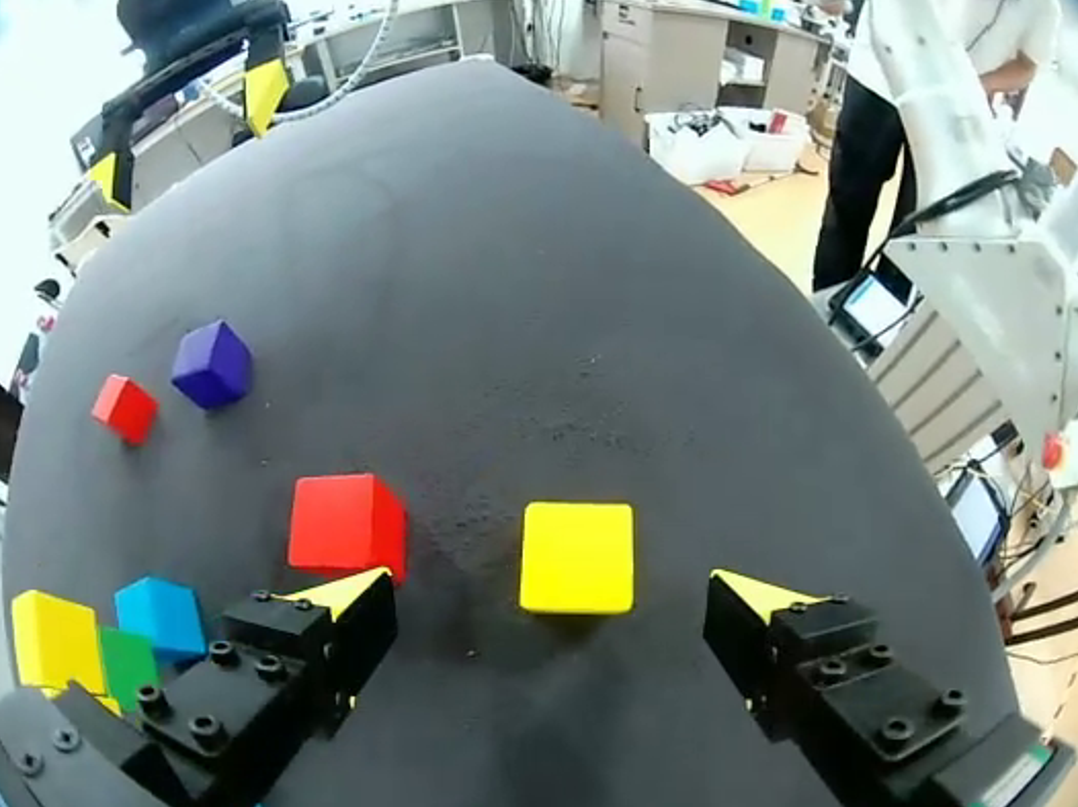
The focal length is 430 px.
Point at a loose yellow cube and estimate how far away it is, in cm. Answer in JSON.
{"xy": [574, 560], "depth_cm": 11.6}
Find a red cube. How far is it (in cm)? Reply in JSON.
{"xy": [347, 525], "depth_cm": 12.1}
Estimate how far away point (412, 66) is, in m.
1.844
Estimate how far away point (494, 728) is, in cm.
11.7
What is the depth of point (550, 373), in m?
0.181
